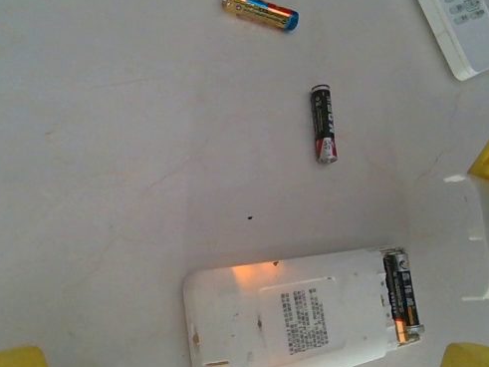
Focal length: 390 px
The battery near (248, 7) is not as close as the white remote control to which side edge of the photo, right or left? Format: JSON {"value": "right"}
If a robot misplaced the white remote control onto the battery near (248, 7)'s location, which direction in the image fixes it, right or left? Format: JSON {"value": "right"}
